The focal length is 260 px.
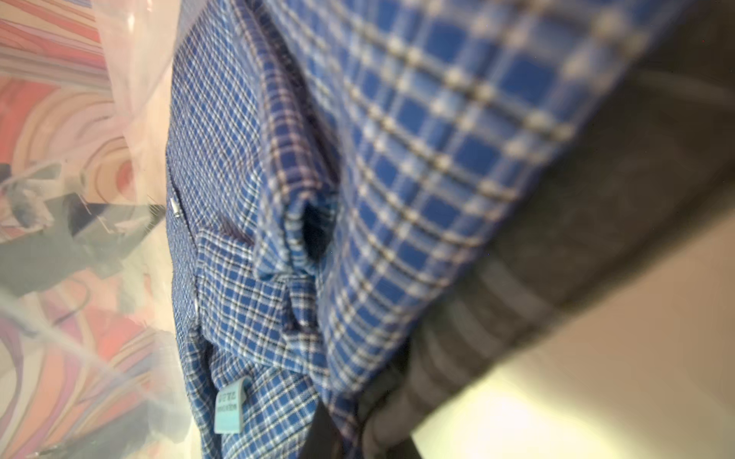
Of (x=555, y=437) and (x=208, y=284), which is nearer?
(x=555, y=437)

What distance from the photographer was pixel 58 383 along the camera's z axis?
1.579ft

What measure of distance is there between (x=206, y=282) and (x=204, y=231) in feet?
0.094

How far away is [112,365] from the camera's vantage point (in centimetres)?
53.2

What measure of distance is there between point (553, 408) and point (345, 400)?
6.9 cm

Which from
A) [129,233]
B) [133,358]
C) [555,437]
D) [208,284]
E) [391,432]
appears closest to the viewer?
[391,432]

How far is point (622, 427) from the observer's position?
7.3 cm

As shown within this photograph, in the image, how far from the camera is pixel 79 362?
49.7cm

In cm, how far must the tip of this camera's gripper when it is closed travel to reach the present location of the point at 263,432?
7.8

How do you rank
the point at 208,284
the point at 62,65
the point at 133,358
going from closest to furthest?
1. the point at 208,284
2. the point at 62,65
3. the point at 133,358

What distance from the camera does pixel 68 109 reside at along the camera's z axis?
511mm

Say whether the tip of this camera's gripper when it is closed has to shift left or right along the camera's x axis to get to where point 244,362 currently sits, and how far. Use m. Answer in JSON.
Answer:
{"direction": "left", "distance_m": 0.067}

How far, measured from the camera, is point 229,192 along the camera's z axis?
5.79 inches

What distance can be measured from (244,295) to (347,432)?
0.309 ft

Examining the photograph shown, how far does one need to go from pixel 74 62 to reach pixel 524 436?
2.559 ft

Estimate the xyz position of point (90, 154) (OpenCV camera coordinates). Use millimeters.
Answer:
(-557, -145, 533)

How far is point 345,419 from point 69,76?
2.528 ft

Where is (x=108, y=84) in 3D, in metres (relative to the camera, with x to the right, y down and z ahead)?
(-0.518, -0.281, 0.532)

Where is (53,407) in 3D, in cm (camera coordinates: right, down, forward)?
(-55.9, 30.5, 47.1)

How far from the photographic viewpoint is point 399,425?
65 millimetres

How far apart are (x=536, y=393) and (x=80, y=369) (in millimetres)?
757

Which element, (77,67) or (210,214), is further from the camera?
(77,67)

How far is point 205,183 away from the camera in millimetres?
169

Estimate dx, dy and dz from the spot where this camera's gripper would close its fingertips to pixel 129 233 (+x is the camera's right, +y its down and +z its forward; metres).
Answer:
(-0.319, -0.046, 0.262)

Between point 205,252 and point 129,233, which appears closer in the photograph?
point 205,252

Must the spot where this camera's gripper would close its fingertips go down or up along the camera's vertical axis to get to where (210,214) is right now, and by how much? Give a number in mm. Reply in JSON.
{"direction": "up", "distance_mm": 60}

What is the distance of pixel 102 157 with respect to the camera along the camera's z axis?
1.790ft
